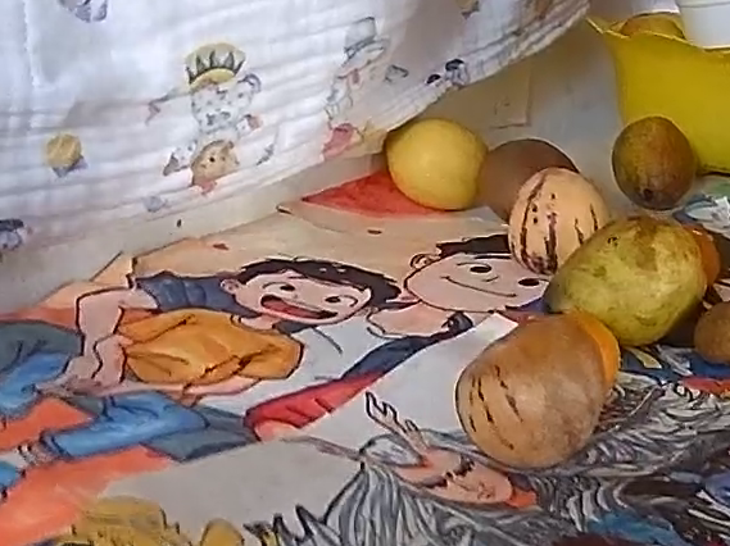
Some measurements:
Numbering the items starting from the image's left edge, which gets number 1, the green pear or the lemon? The lemon.
As a shutter curtain closes across the frame starting from the right, which is hidden last, the green pear or the lemon? The lemon.
A shout from the camera bounces off each object. Which of the lemon or the green pear sends its echo back quicker? The green pear.
If every pixel's x were replaced by width minus x, which side would the striped tan melon land on, right or left? Left.
Does the lemon fail to be farther from the lens than the green pear? No.
After mirroring the image left-to-right, which would appear higher, the green pear or the striped tan melon? The green pear.
